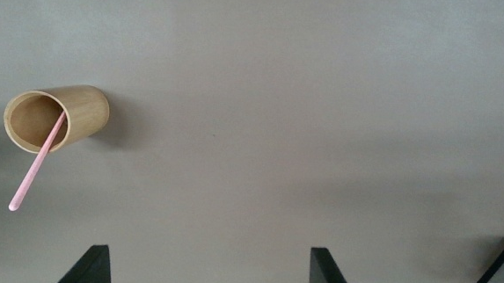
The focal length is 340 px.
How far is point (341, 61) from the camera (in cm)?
51.1
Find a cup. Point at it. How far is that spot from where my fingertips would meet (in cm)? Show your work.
Where the fingertips would meet: at (213, 255), depth ≈ 16.4 cm
Cup: at (32, 114), depth ≈ 45.6 cm
Forward = object depth − fingertip depth = 45.6 − 16.4 = 29.2 cm
Right of the fingertips ≈ -26.5 cm
Down from the fingertips ≈ -8.2 cm
Straight-line distance = √(forward² + right² + down²) = √(29.2² + (-26.5)² + (-8.2)²) = 40.3 cm
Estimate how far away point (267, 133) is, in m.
0.537
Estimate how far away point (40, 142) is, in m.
0.446
